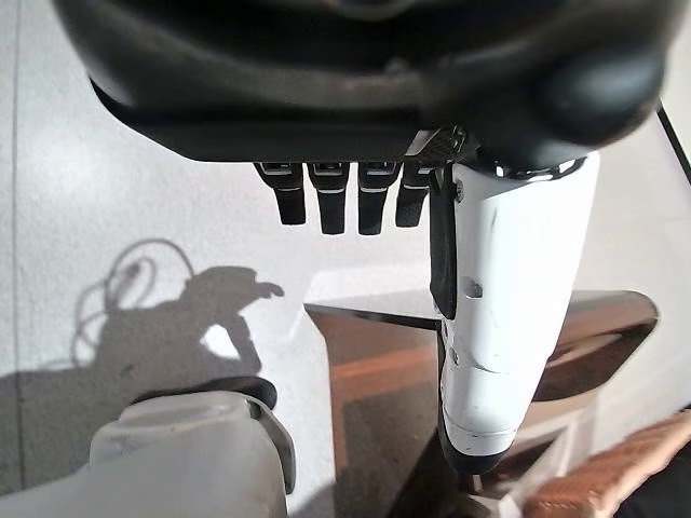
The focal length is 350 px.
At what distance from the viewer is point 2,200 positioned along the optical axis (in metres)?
0.434

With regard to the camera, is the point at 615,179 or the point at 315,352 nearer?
the point at 315,352

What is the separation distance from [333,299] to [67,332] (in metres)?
0.353

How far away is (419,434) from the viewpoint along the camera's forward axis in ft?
1.900

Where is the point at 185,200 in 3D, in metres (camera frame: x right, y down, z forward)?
(-0.255, -0.081, 0.527)

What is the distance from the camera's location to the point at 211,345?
48.8 centimetres

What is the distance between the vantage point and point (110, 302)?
1.482 feet

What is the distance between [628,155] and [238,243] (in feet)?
4.384

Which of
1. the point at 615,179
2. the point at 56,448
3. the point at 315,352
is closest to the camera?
the point at 56,448

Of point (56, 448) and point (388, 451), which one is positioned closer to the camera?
point (56, 448)

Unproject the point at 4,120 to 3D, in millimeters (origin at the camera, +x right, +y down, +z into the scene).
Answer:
(-463, -178, 459)

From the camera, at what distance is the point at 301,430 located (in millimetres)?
509

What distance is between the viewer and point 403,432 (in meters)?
0.569

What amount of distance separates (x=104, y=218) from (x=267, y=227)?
0.720ft

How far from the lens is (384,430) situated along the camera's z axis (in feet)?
1.832

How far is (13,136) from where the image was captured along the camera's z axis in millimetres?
457

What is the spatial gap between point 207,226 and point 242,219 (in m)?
0.053

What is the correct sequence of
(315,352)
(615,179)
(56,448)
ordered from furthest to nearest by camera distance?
(615,179)
(315,352)
(56,448)

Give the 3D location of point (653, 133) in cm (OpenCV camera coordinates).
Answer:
(114.2, -46.1, 132.0)

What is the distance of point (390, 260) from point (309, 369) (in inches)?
9.66

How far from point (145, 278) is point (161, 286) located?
23 mm

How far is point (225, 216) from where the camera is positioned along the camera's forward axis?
1.792 ft
